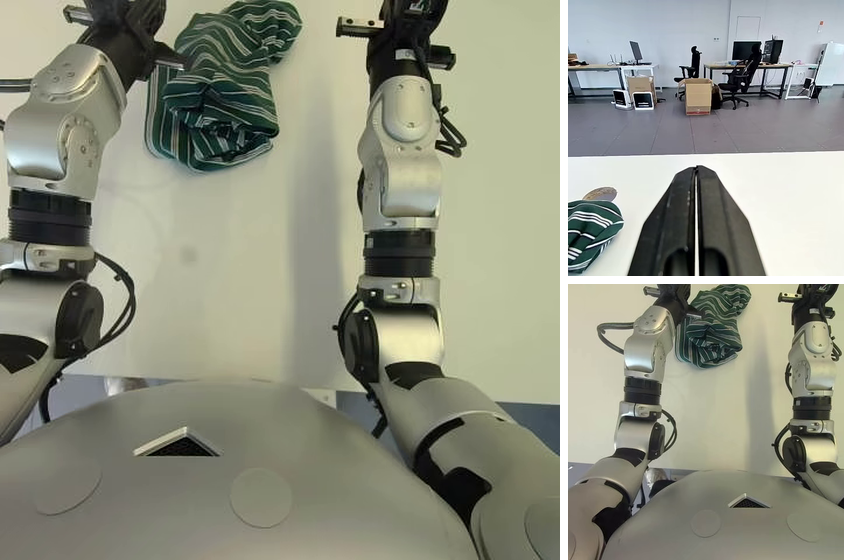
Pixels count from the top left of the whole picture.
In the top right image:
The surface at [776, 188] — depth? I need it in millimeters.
Roughly 351mm from the viewpoint.
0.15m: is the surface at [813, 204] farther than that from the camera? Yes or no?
yes
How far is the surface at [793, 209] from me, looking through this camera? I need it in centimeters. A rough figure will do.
Depth: 30cm.
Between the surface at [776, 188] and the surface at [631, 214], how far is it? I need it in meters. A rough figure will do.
Straight line: 0.28m.
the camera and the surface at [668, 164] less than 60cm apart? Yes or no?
yes
